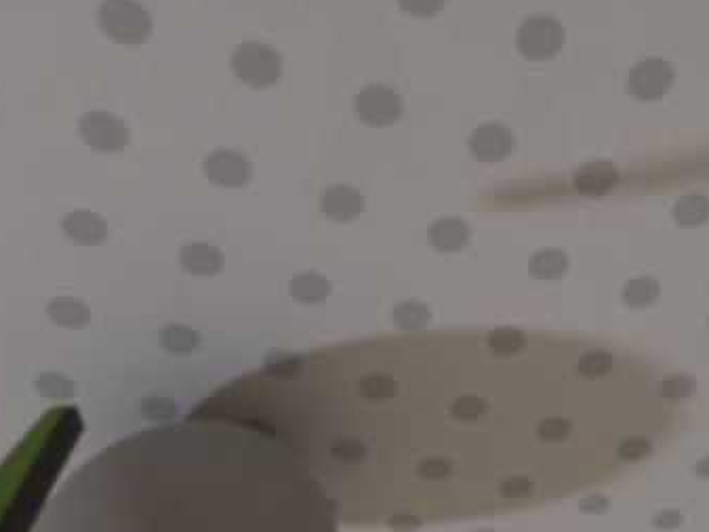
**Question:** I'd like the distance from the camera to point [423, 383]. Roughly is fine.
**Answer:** Approximately 8 in.

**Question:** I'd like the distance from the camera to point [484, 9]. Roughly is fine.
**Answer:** Approximately 5 in.

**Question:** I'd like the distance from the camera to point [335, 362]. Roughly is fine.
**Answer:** Approximately 7 in.

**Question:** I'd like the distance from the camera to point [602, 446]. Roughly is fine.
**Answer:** Approximately 8 in.

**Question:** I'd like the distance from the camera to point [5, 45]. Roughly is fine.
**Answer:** Approximately 6 in.

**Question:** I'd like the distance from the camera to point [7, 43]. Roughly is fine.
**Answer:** Approximately 6 in.

